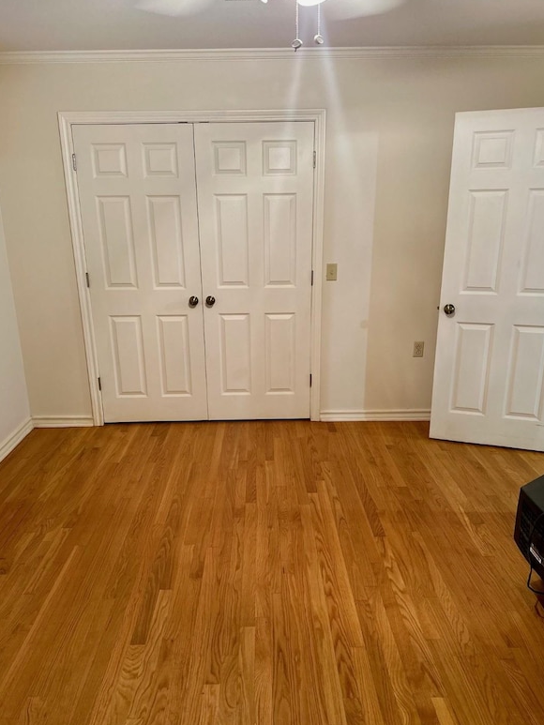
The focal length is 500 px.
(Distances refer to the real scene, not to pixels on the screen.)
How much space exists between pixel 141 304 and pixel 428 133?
2.14 m

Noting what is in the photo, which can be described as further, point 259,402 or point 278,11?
point 259,402

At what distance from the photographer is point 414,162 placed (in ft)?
10.5

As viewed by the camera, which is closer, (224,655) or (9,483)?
(224,655)

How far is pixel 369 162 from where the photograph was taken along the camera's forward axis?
3.19 m

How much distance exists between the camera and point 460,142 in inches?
114

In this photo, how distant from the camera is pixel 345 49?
2.97 metres

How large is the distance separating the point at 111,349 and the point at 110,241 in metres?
0.73

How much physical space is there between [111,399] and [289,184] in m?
1.92

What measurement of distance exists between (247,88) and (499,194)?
162 centimetres

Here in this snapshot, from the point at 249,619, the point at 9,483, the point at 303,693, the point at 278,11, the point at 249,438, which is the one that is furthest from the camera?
the point at 249,438

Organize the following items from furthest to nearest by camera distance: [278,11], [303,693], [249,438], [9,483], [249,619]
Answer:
[249,438], [9,483], [278,11], [249,619], [303,693]

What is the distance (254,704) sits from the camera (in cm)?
155

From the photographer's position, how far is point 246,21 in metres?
2.49

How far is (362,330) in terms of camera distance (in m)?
3.48

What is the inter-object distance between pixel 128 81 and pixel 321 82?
1157mm

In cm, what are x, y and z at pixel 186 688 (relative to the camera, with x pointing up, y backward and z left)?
(-106, -160, 28)

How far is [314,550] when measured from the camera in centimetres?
225

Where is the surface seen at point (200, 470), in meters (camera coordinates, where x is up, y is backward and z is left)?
(-0.64, -2.96, 0.43)

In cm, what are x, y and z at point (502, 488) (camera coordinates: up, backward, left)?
(-69, -276, -126)

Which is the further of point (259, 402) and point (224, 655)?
point (259, 402)

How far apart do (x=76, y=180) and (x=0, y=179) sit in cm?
48

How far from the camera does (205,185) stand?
3202mm
